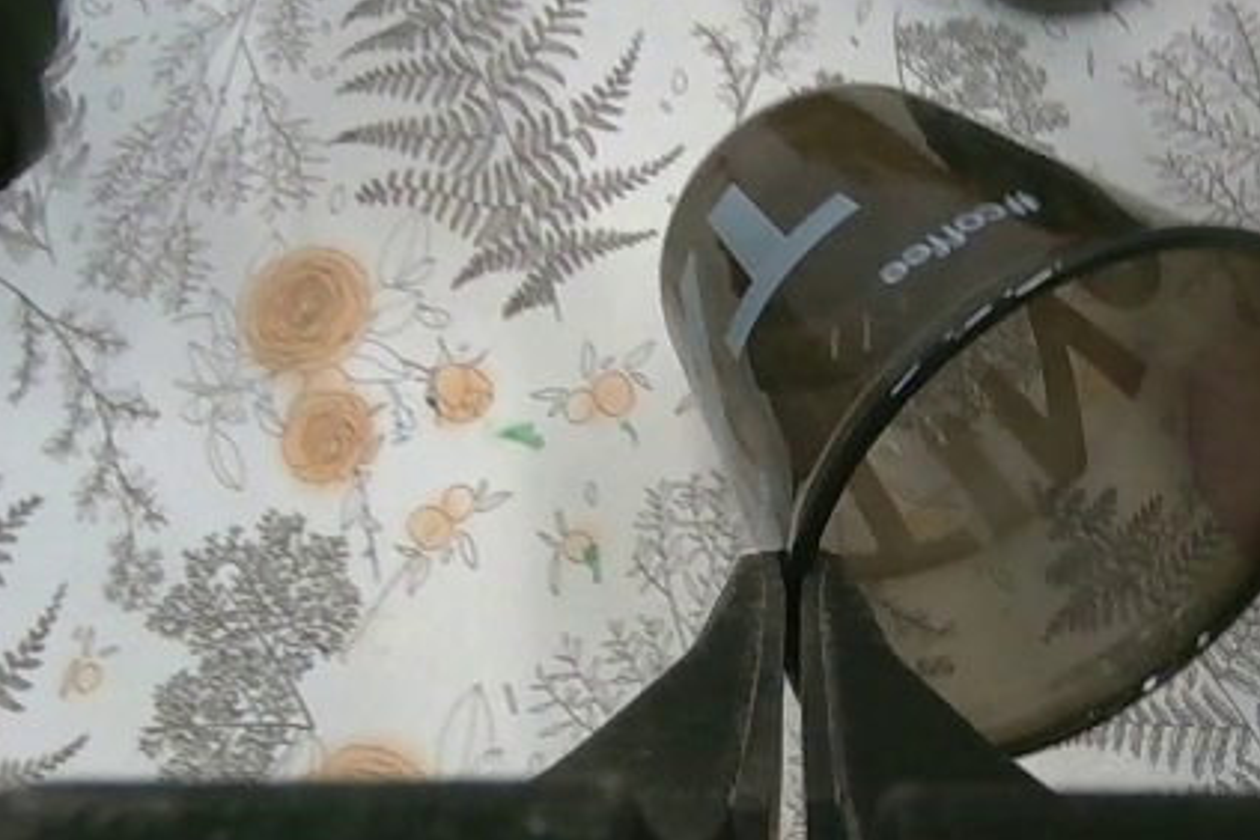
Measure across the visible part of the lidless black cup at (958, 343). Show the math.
Physical size ≈ 10.9 cm
Endpoints: (718, 147), (1258, 588)
Apparent size = sqrt((1258 - 718)^2 + (588 - 147)^2) = 697 px
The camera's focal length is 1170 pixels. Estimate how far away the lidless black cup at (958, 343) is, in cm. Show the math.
Depth = focal length * physical size / apparent size = 1170 * 10.9 / 697 = 18.3 cm
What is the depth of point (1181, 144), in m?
0.33
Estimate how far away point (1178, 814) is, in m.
0.03
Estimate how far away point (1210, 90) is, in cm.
33.1
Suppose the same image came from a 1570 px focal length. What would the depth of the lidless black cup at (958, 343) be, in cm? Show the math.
Depth = focal length * physical size / apparent size = 1570 * 10.9 / 697 = 24.6 cm
